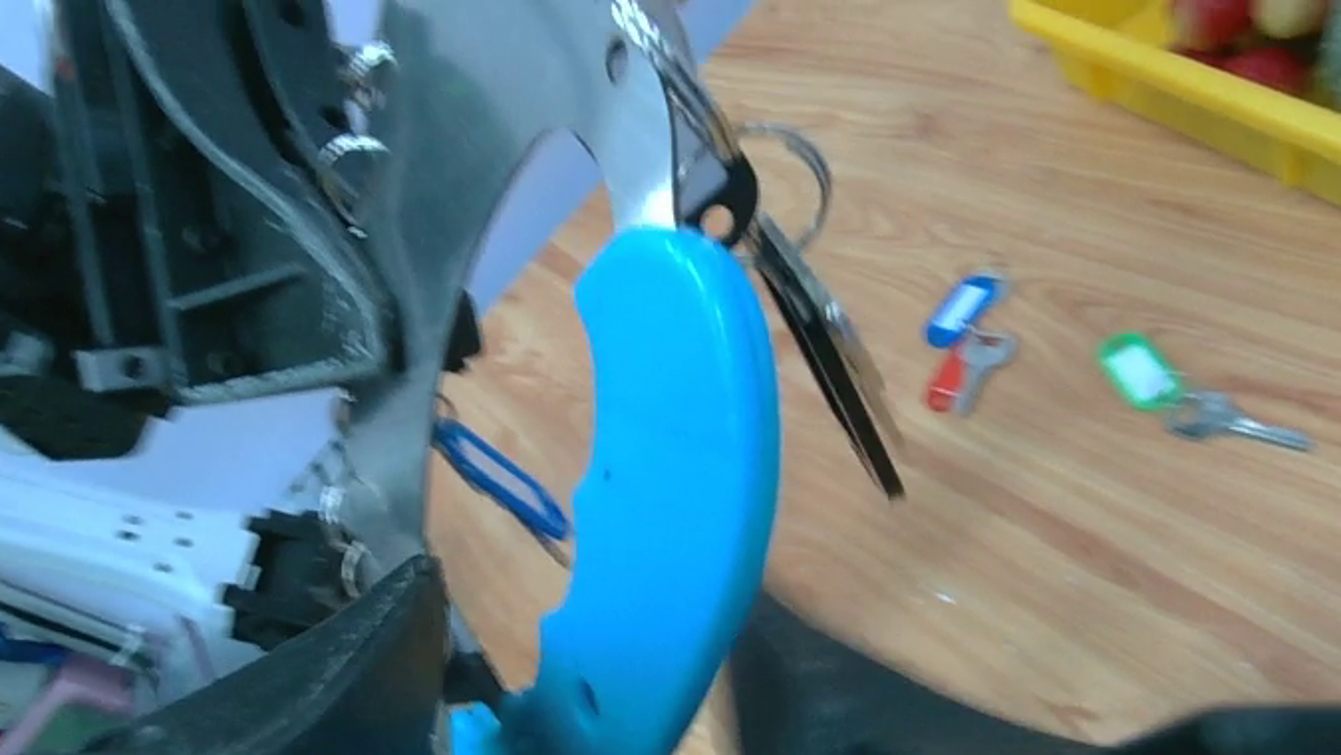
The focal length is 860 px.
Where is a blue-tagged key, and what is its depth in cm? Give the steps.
Position in the image: (976, 293)
Endpoints: (928, 342), (996, 275)
Size in pixels = sqrt((996 - 928)^2 + (342 - 275)^2) = 95 px
True size ≈ 5.2 cm
Distance from the camera = focal length * true size / size in pixels = 860 * 5.2 / 95 = 47.1 cm
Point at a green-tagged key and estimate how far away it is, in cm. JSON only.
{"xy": [1141, 372], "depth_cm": 39.6}
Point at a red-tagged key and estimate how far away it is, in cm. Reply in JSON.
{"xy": [948, 378], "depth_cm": 45.9}
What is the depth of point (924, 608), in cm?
40.8
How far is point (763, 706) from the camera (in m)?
0.098
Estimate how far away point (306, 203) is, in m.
0.171
